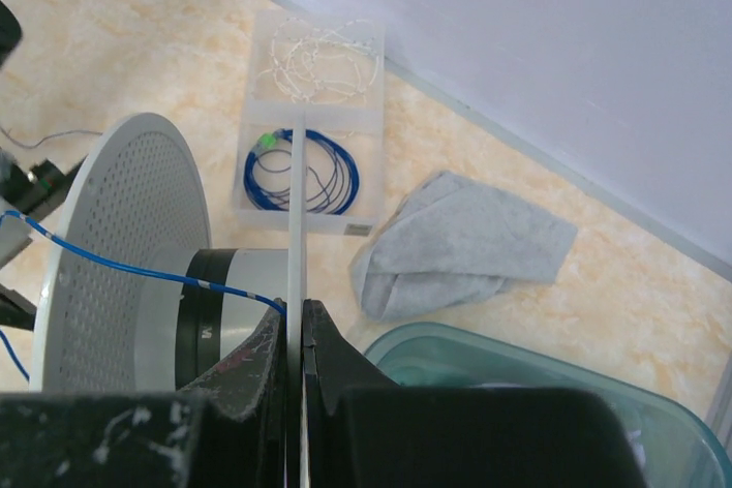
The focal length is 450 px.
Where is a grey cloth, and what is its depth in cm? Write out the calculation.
Pixel: (465, 240)
Opposite edges: (444, 171), (475, 301)
Size in pixels = √((475 − 444)² + (301 − 171)²) = 134 px
Real size ≈ 16.0 cm
Distance from the camera = focal length × real size ÷ size in pixels = 450 × 16.0 ÷ 134 = 53.7 cm
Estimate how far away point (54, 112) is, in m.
0.59
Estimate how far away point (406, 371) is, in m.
0.51
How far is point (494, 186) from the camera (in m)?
0.58
